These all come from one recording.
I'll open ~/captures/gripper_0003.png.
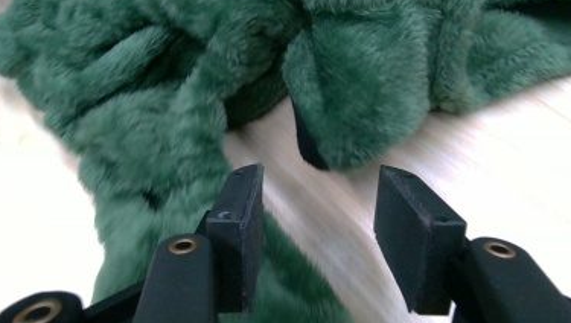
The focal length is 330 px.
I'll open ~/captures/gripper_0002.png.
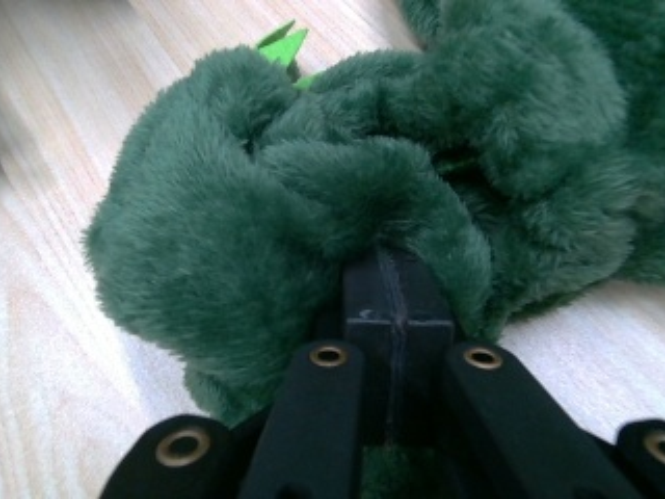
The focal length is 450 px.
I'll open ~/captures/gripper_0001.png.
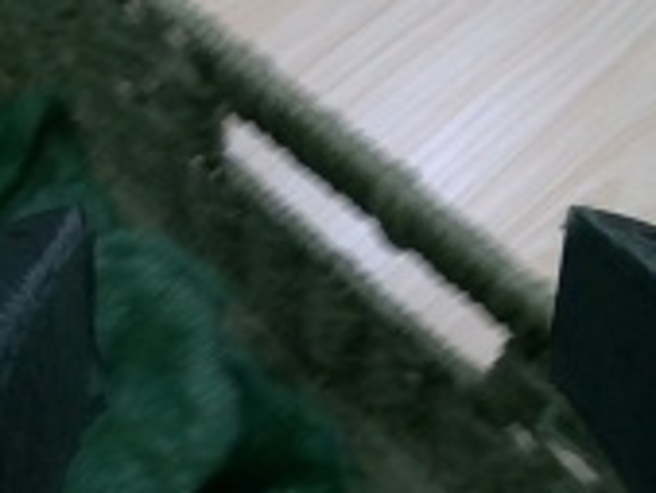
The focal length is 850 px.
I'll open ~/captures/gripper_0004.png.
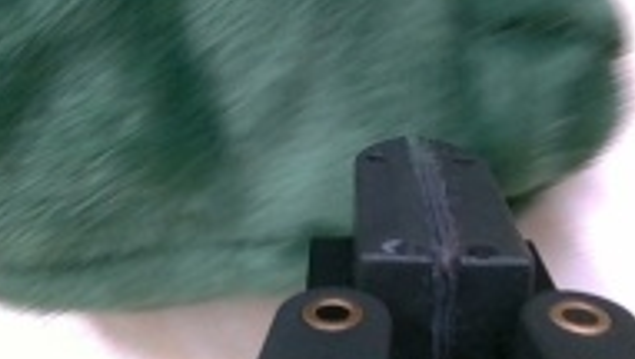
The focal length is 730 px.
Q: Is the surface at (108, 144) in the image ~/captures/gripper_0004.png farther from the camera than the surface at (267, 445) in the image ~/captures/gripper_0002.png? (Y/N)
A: Y.
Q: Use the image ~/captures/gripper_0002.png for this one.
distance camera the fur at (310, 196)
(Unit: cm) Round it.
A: About 8cm.
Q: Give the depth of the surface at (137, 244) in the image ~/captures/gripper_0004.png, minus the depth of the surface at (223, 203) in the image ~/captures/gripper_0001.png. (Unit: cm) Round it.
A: -8cm.
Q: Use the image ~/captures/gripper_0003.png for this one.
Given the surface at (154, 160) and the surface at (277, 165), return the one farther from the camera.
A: The surface at (277, 165).
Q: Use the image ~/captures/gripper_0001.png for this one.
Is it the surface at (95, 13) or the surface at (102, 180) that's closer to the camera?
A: The surface at (95, 13).
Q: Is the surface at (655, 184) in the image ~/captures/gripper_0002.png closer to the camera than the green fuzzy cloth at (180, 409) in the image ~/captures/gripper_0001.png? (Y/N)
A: Y.
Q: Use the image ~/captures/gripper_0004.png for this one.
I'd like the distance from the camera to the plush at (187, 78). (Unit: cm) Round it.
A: About 13cm.
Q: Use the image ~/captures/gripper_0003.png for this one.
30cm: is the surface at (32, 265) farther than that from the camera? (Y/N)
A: N.
